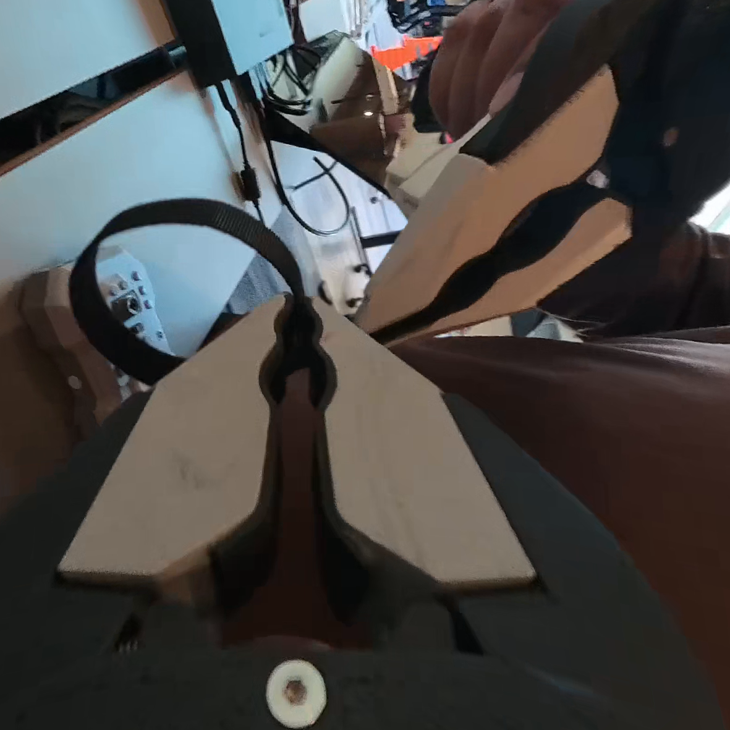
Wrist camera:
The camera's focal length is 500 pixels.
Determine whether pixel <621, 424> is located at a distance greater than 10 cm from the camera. yep
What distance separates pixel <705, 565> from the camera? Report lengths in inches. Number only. 7.5
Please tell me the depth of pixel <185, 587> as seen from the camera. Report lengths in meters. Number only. 0.064
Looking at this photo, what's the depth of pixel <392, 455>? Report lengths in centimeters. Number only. 8.4
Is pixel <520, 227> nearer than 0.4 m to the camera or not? yep
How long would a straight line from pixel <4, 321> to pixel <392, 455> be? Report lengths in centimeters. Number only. 20.9
